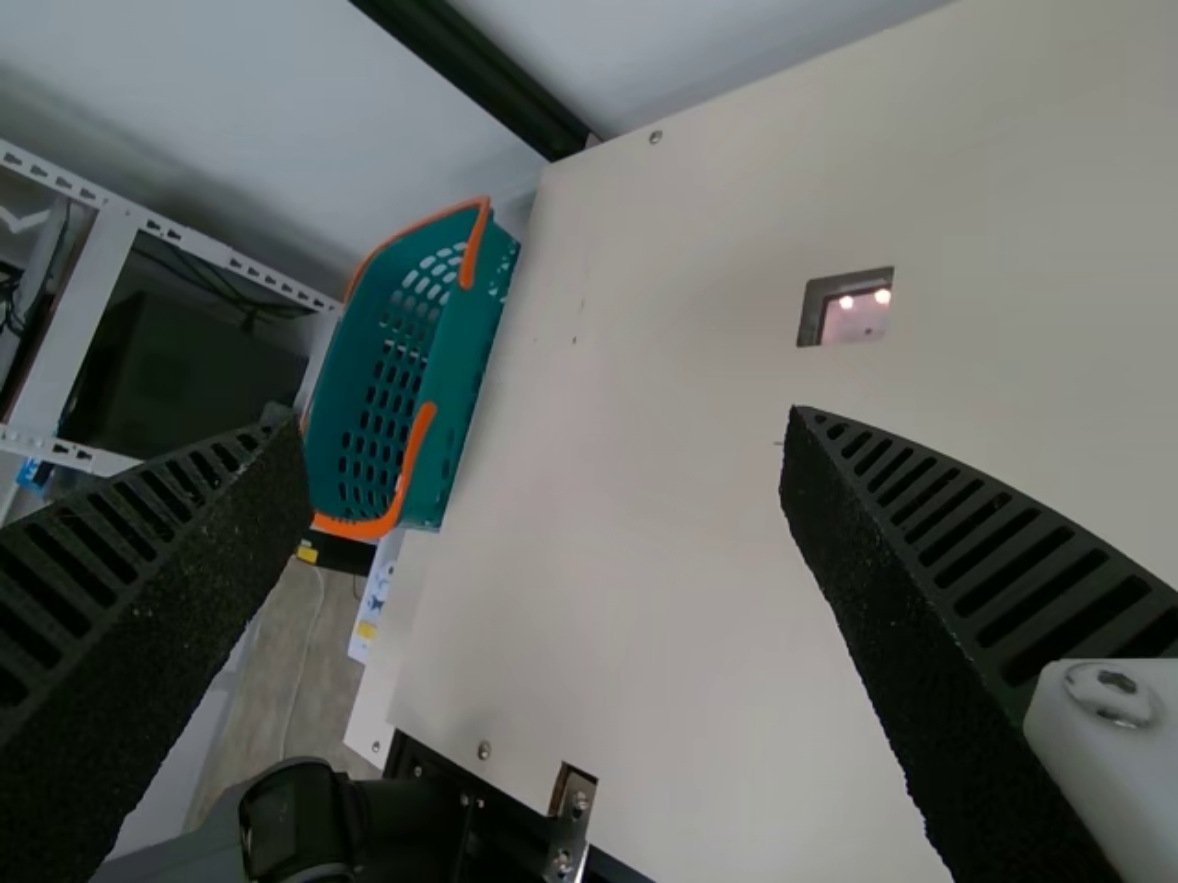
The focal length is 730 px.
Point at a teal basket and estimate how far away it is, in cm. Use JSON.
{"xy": [398, 385], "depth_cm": 94.0}
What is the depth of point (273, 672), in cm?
246.9
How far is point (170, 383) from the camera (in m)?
1.184
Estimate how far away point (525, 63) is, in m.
0.724
